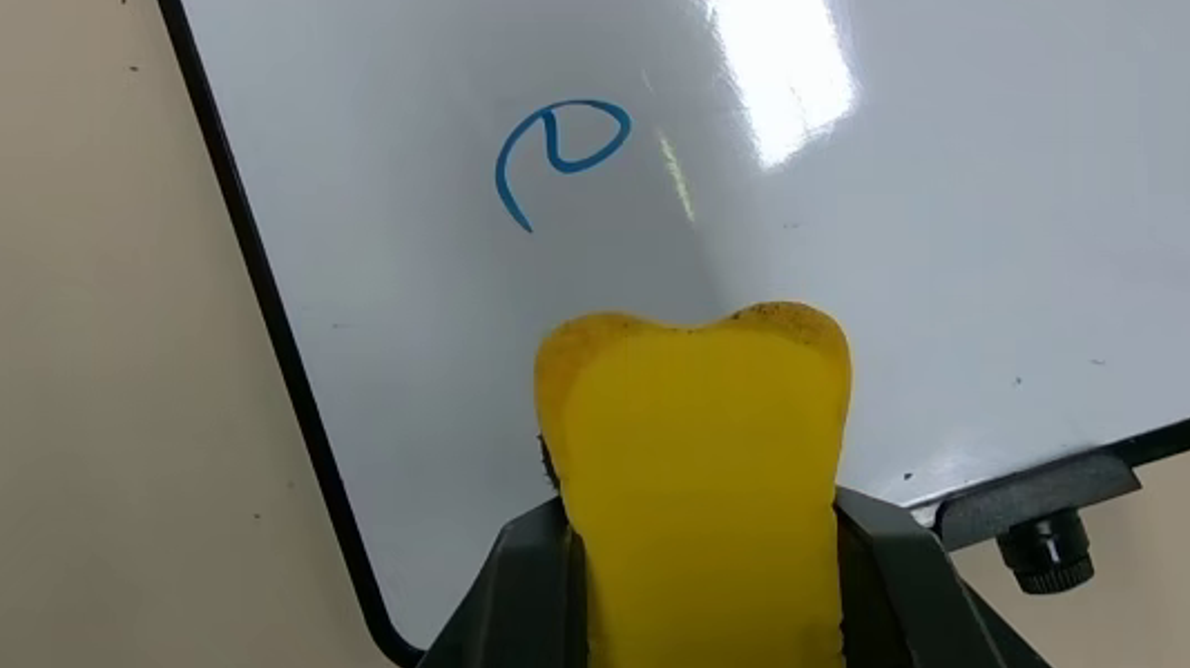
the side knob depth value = 0.155 meters
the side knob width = 0.014 meters
